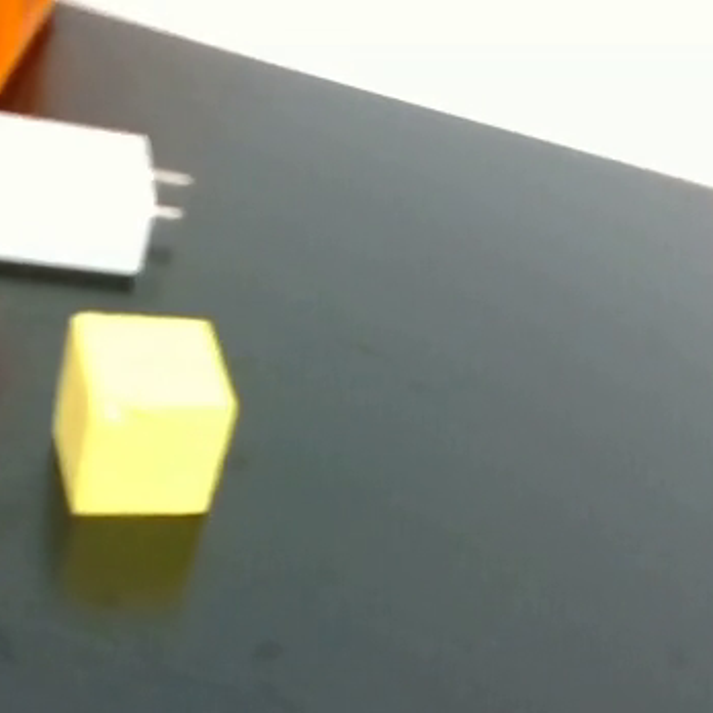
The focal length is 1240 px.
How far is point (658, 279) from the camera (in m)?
0.47
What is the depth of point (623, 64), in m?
0.55
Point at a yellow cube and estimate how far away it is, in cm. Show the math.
Location: (142, 412)
Endpoints: (144, 314), (144, 517)
Apparent size = 517 − 314 = 203 px
Actual size ≈ 5.1 cm
Distance from the camera = focal length × actual size / apparent size = 1240 × 5.1 / 203 = 31.2 cm
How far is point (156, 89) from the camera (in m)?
0.49
